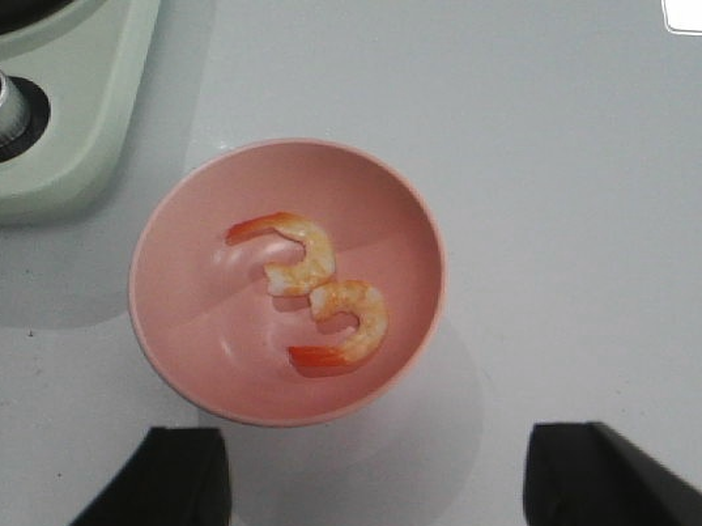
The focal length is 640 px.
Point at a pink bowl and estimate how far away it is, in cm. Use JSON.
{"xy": [212, 330], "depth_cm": 31.0}
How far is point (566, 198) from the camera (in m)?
0.36
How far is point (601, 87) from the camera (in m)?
0.39
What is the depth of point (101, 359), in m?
0.32
